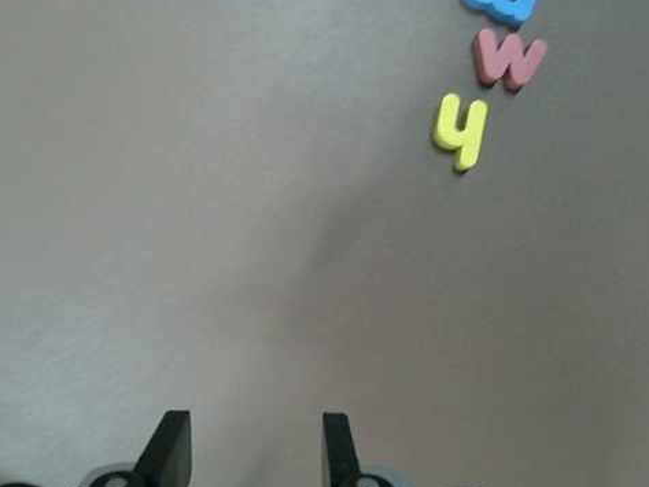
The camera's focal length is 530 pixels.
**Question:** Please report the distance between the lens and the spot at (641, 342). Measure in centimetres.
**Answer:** 29.3 cm.

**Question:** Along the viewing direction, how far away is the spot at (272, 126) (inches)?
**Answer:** 10.4 in.

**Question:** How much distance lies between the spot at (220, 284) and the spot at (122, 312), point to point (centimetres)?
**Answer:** 5.0 cm.

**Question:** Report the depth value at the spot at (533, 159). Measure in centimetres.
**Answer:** 28.4 cm.

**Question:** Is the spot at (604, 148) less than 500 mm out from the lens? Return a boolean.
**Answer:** True

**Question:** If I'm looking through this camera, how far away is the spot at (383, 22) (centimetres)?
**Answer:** 27.3 cm.

